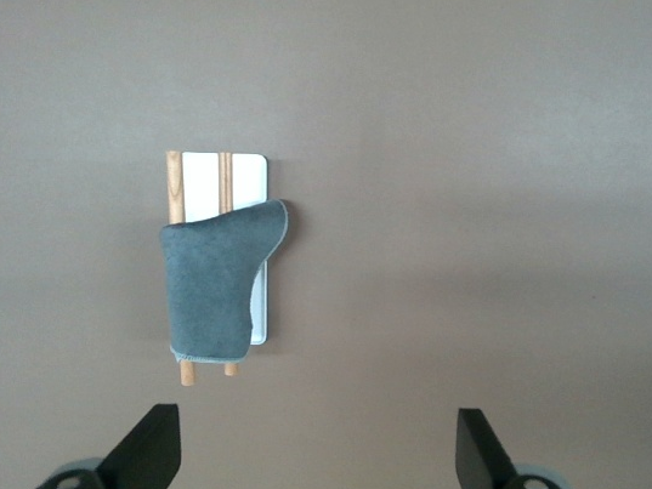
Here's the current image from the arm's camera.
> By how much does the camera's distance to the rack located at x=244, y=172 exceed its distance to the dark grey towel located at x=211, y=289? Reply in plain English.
From the camera, the rack located at x=244, y=172 is more distant than the dark grey towel located at x=211, y=289 by 3.7 inches.
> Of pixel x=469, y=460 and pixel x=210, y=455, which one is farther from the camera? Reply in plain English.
Depth comparison of pixel x=210, y=455 and pixel x=469, y=460: the farther is pixel x=210, y=455.
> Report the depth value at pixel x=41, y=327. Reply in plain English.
The distance between the lens and pixel x=41, y=327 is 24.4 inches.
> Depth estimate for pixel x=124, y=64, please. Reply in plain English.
The depth at pixel x=124, y=64 is 22.2 inches.
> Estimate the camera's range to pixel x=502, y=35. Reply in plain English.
Measured from the camera, pixel x=502, y=35 is 21.4 inches away.
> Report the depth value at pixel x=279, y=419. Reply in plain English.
The distance from the camera to pixel x=279, y=419 is 24.8 inches.
